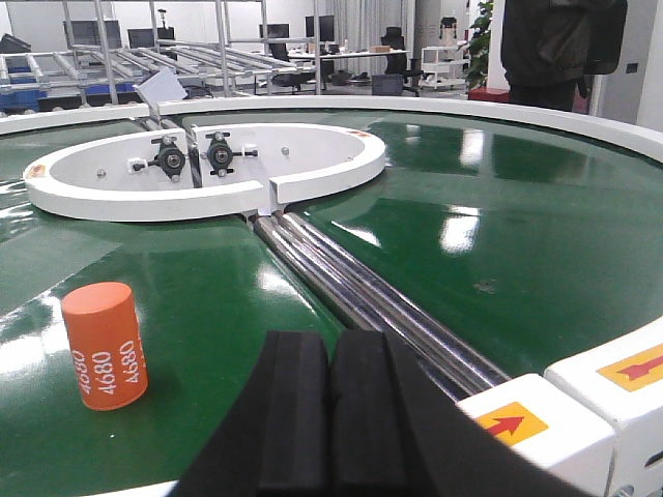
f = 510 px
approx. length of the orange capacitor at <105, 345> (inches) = 3.4
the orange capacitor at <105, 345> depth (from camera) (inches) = 13.2
